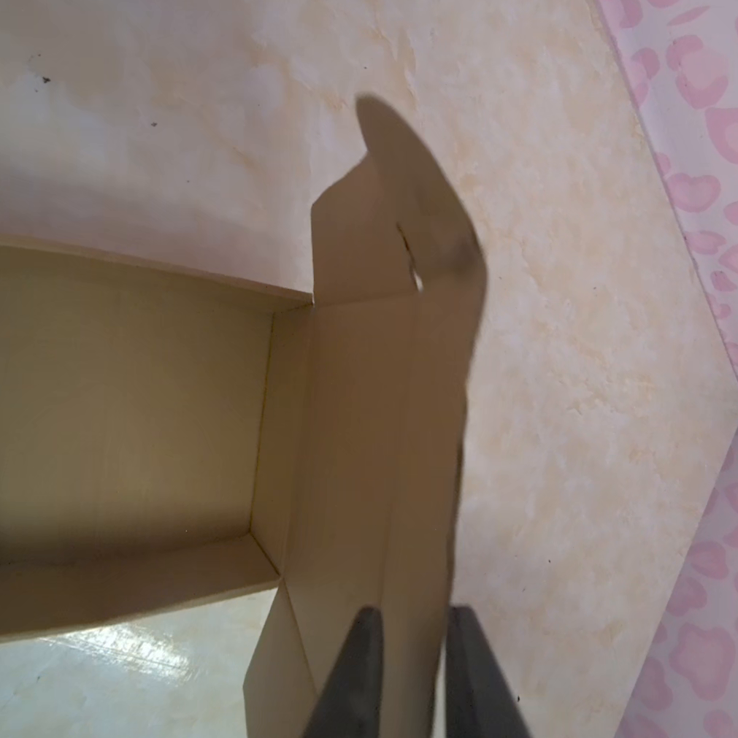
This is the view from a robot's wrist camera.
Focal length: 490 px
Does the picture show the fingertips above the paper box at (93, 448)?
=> no
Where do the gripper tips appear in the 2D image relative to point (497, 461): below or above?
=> below
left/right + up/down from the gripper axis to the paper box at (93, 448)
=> left: 165 mm, then down: 66 mm
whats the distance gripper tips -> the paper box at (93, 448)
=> 227 mm
